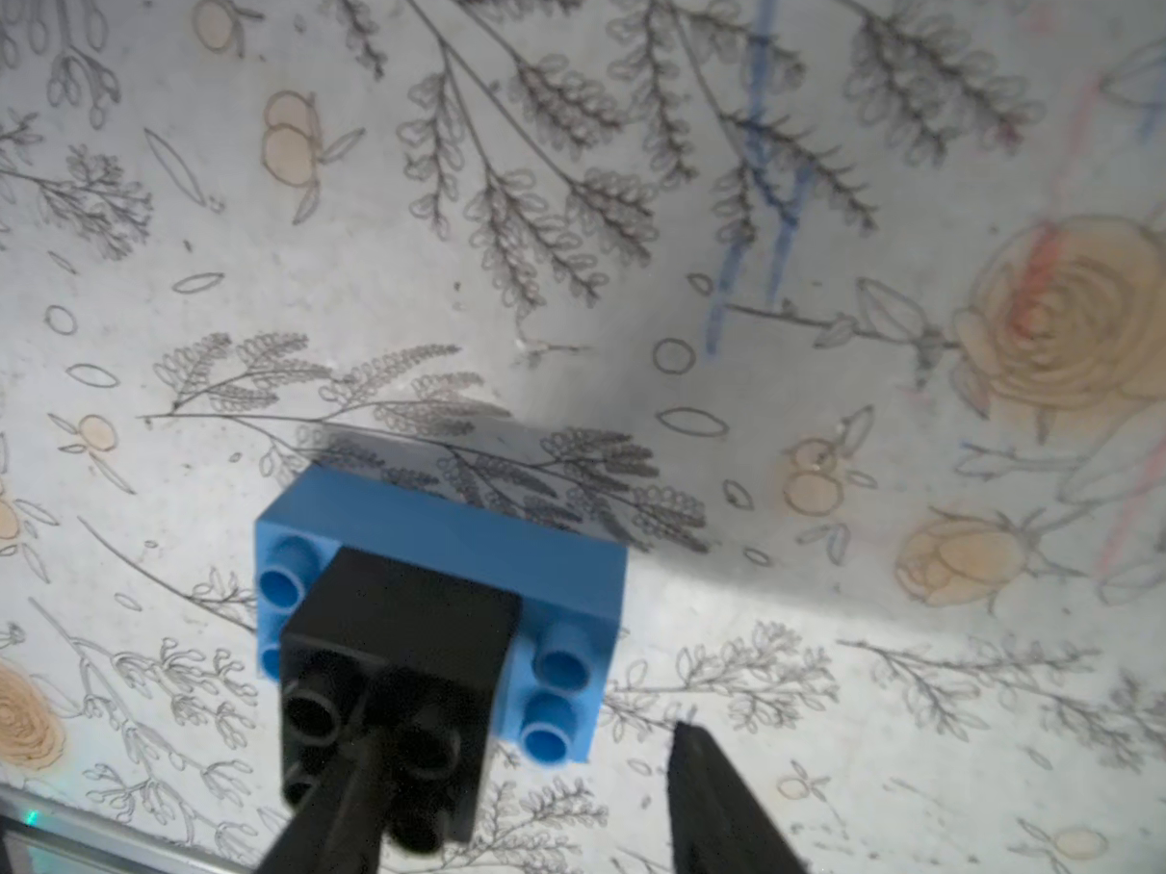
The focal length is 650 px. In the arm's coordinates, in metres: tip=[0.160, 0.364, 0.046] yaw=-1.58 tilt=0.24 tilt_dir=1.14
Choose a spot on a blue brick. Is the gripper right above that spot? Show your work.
Blue brick: at (335, 507)
Where the gripper would land: (545, 710)
Error right in the picture: about -0.041 m
Error up in the picture: about 0.023 m
Picture right, in the arm's axes = (cos(yaw), sin(yaw)) = (cos(-1.58), sin(-1.58)) = (-0.009, -1.000)
Picture up, in the arm's axes = (-sin(yaw), cos(yaw)) = (1.000, -0.009)
Move = error right * picture right + error up * picture up = -0.041 * (-0.009, -1.000) + 0.023 * (1.000, -0.009) = (0.023, 0.041) m
Target = tip + move = (0.160, 0.364) + (0.023, 0.041) = (0.183, 0.405) m
Distance to move = sqrt(0.023^2 + 0.041^2) = 0.047 m
Lined up (within 0.02 m)? 0.047 >= 0.02, so no
